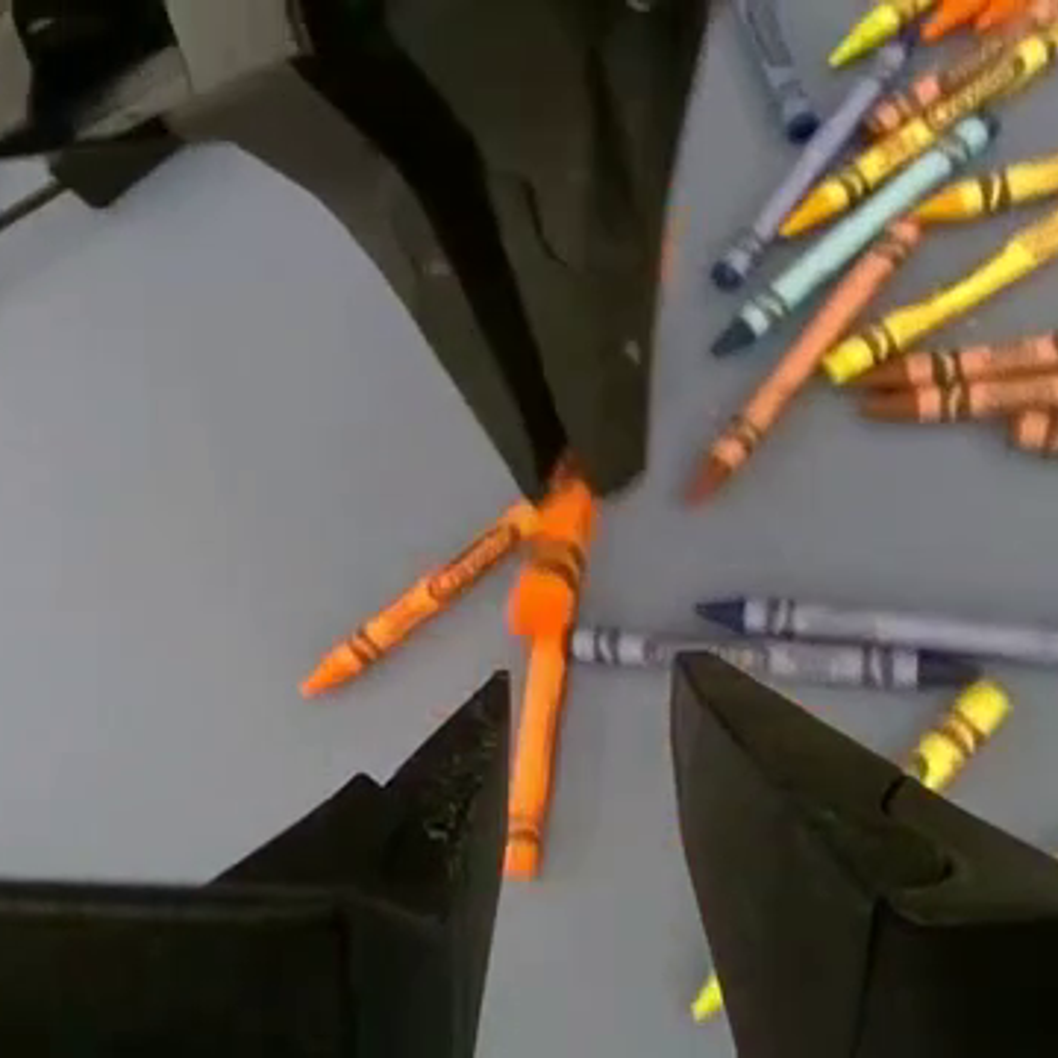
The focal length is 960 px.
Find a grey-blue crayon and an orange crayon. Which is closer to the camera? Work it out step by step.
Grey-blue crayon: pixel (803, 662), depth ≈ 21.5 cm
Orange crayon: pixel (868, 277), depth ≈ 23.7 cm
Compare the depths: 21.5 < 23.7
Closer: grey-blue crayon
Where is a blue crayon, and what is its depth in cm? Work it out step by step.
Pixel: (771, 307)
Endpoints: (714, 353), (989, 119)
Apparent size = √((989 − 714)² + (353 − 119)²) = 361 px
True size ≈ 9.1 cm
Distance = focal length × true size / apparent size = 960 × 9.1 / 361 = 24.2 cm
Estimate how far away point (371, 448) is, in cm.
27.7
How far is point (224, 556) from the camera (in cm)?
28.2
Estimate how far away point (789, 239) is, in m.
0.25
